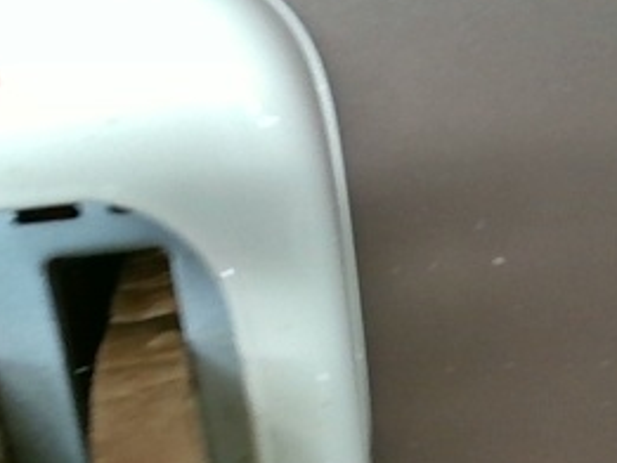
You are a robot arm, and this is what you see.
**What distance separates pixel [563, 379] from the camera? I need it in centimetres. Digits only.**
35.4

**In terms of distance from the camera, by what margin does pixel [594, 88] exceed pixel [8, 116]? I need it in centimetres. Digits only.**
16.0

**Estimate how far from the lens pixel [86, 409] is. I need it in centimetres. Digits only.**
19.6

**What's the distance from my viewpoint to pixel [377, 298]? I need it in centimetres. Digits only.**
34.9

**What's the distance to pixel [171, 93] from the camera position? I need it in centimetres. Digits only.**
17.5

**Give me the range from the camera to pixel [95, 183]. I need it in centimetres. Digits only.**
17.7

